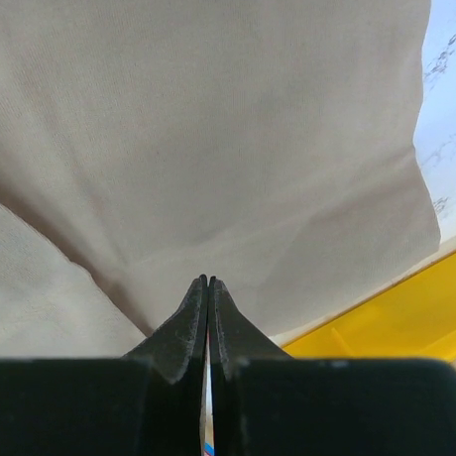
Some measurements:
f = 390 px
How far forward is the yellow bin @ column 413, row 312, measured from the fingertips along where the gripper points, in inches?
1.7
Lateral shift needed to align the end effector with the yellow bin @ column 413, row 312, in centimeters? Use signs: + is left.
-13.5
